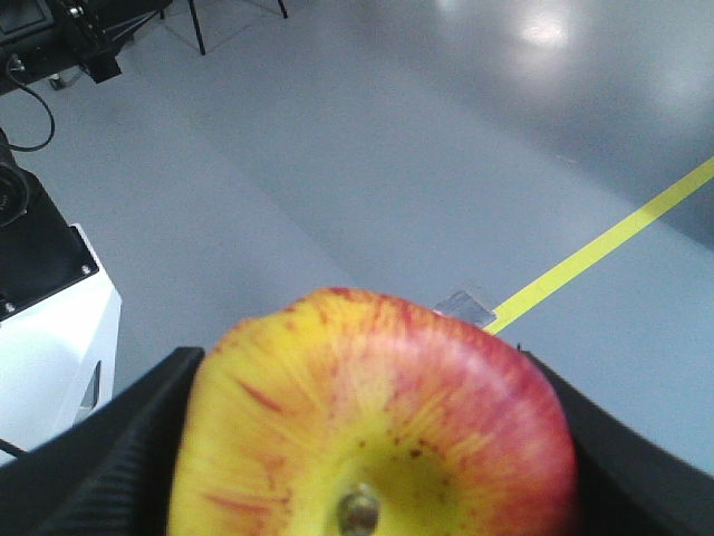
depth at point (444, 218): 162.4cm.
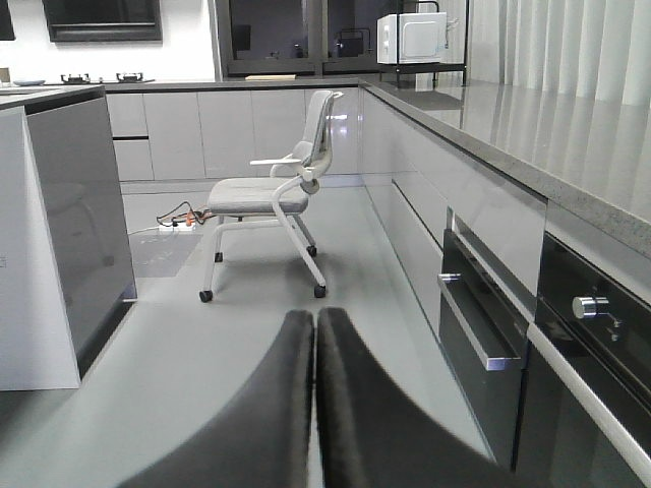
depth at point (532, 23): 223.3cm.
